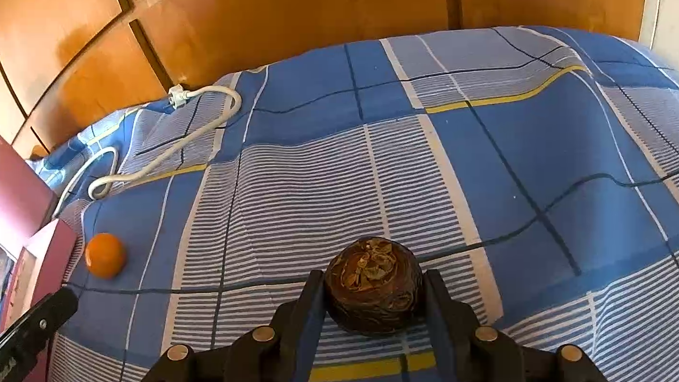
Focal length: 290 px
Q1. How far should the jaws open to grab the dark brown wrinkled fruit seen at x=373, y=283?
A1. approximately 3.6 centimetres

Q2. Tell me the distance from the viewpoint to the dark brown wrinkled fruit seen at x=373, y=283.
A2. approximately 10.5 centimetres

